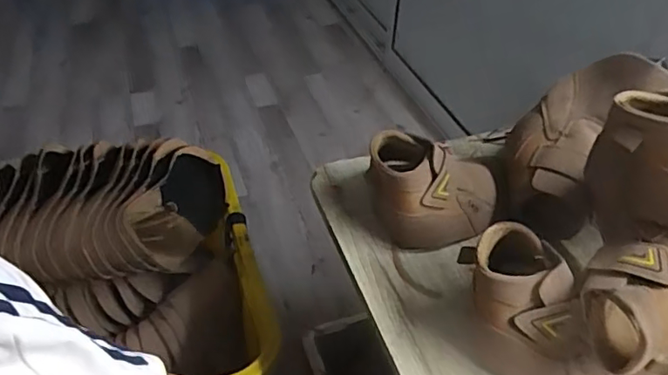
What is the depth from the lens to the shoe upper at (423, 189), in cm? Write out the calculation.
Edges: (371, 189), (496, 189)
Real size across the line of sight ~ 15.3 cm
Size in pixels = 496 - 371 = 125 px
Focal length ~ 550 px
Depth = focal length * real size / size in pixels = 550 * 15.3 / 125 = 67.3 cm
